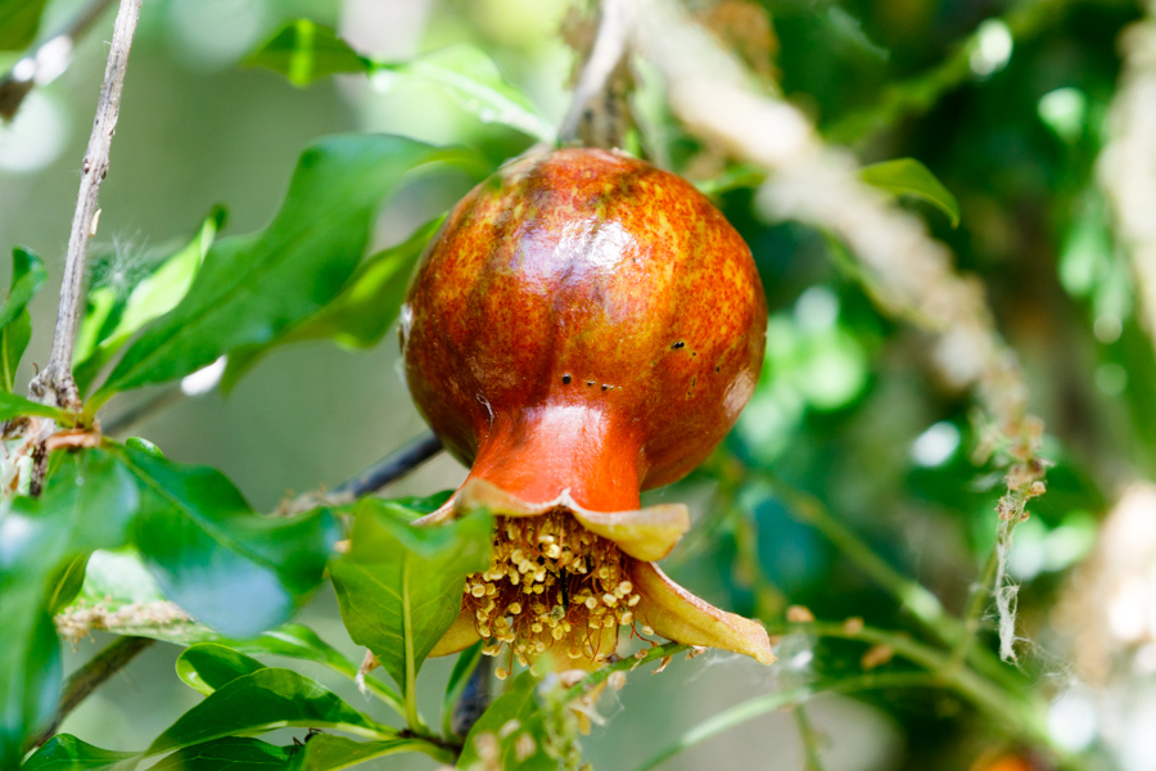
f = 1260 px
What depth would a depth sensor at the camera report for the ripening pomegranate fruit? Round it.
0.17 metres

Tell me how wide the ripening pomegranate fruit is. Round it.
0.05 metres

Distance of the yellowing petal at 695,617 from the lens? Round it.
0.16 metres

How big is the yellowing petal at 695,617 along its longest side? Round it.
0.02 metres

